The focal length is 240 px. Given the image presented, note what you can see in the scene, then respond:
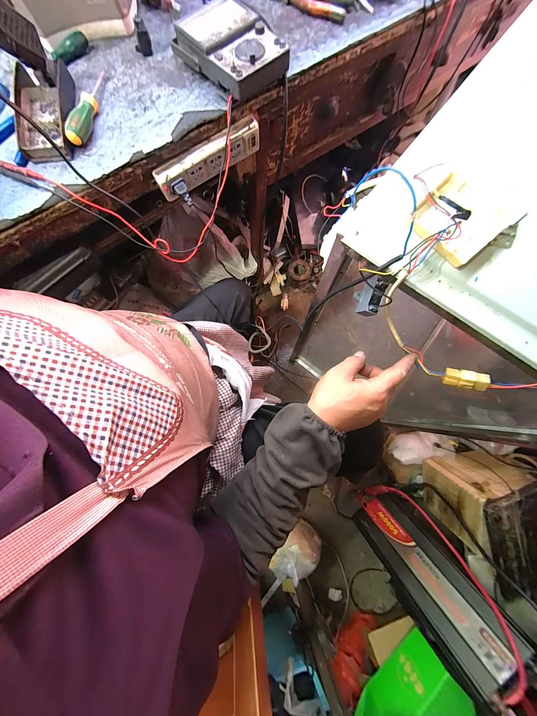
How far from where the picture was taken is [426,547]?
755mm

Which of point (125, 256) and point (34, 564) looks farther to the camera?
point (125, 256)

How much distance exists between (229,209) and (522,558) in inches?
54.16

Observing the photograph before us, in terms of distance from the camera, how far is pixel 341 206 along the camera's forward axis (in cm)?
34.9

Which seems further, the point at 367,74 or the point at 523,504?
the point at 523,504

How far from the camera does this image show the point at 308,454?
1.005 feet

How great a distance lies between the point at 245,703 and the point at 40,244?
0.707m

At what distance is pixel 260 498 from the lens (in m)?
0.309

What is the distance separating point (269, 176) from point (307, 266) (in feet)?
1.786

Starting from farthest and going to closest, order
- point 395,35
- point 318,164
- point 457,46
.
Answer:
point 318,164 > point 457,46 > point 395,35

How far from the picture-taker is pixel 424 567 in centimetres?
72.0

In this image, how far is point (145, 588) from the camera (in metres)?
0.151

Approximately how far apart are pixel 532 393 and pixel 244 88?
3.731 ft

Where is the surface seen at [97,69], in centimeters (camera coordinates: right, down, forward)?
(-30.5, -51.2, 41.4)

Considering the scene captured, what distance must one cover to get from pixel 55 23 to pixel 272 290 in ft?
2.948

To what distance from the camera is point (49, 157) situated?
0.375 metres

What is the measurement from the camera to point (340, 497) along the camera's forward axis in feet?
3.325

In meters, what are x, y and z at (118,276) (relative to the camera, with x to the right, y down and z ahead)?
(-0.648, -0.350, 1.024)

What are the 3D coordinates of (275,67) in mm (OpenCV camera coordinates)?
(11, -467, 379)

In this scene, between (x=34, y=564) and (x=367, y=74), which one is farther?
(x=367, y=74)

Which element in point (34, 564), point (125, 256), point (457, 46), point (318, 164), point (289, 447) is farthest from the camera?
point (318, 164)

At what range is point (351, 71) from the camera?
49.7 centimetres

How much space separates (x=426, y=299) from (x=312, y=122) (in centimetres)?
55.3
